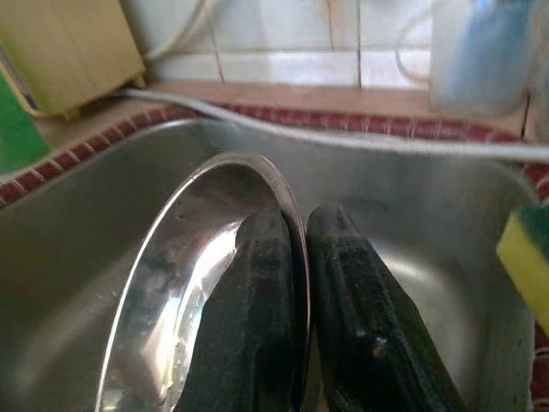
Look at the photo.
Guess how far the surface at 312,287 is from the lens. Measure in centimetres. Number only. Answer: 7.6
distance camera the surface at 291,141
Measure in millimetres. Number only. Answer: 320
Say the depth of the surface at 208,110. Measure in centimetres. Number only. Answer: 37.0
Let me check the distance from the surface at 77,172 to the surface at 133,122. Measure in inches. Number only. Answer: 3.3
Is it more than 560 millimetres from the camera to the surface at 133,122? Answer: no
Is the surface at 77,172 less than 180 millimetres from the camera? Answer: no
